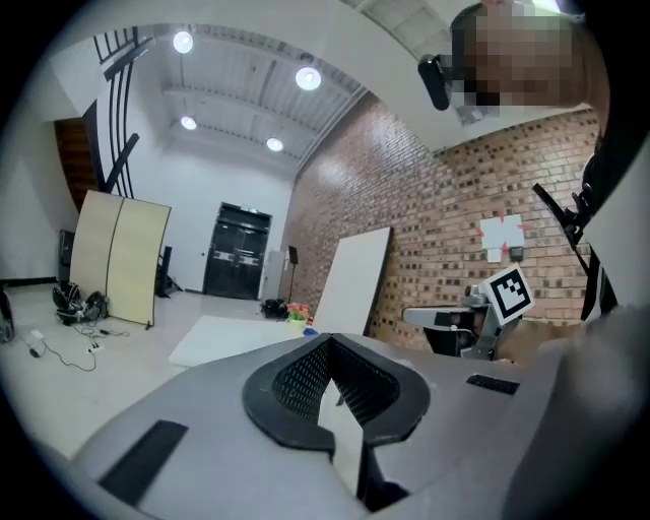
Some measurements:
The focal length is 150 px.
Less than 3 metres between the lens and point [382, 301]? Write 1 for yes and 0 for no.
1
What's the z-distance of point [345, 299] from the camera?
It's roughly 1.63 metres from the lens.
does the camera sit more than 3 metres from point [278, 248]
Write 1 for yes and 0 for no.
1
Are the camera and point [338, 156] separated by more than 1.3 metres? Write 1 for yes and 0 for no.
1
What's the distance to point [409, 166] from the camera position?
1.44 metres from the camera.
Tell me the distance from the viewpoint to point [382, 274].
Roughly 1.40 metres from the viewpoint.
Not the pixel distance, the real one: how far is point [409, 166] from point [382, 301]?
roughly 1.51 metres
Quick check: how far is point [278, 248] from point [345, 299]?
Best guess: 4.72 metres.
